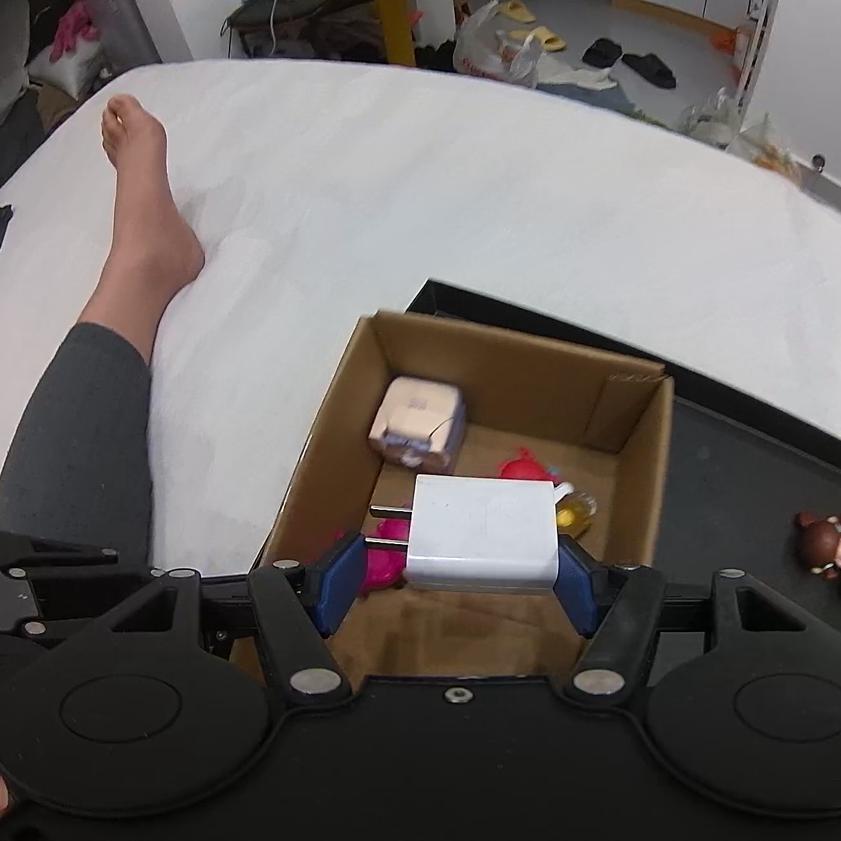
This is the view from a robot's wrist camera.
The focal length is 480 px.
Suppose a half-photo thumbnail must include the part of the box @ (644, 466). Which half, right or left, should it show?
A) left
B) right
B
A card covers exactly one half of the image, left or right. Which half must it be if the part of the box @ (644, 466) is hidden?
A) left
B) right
B
